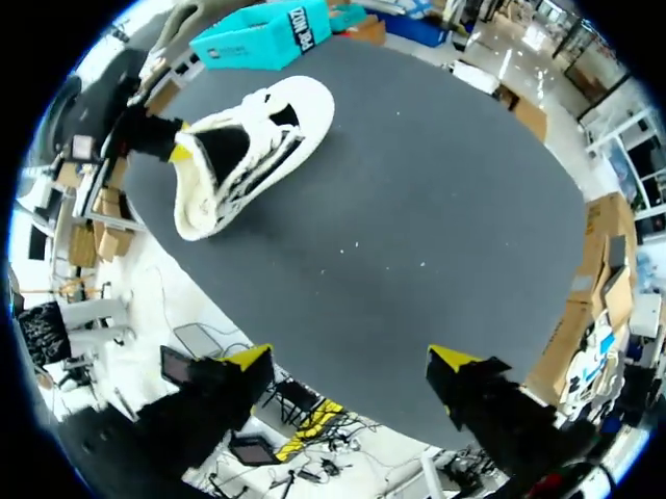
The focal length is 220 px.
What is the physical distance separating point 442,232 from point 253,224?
0.945 feet

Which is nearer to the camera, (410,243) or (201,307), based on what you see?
(410,243)

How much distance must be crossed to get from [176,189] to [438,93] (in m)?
0.58

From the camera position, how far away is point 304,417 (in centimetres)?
95.4

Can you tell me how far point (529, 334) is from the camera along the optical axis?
0.28 m

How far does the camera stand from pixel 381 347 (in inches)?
11.59

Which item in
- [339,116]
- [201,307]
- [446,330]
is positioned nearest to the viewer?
[446,330]

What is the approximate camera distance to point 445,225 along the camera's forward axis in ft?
0.98

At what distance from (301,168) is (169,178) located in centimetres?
33.0

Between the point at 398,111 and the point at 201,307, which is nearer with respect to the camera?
the point at 398,111

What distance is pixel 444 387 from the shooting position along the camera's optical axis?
0.08m

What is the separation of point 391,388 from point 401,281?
0.17 metres

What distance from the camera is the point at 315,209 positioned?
310 mm

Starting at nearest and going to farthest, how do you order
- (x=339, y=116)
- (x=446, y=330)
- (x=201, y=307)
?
(x=446, y=330) < (x=339, y=116) < (x=201, y=307)

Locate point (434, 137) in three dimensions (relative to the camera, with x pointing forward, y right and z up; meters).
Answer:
(0.306, 0.149, 0.220)

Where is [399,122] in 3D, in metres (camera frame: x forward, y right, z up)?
(0.311, 0.090, 0.249)

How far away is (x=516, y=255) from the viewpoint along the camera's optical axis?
0.949 ft

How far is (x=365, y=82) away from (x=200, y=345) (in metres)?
1.20

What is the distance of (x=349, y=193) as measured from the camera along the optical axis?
0.31 m

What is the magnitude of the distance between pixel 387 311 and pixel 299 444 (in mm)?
1282

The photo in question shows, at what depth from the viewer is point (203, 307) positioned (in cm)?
99.8

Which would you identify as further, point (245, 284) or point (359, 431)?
point (359, 431)

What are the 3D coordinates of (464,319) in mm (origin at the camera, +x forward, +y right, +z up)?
(289, 178, -81)
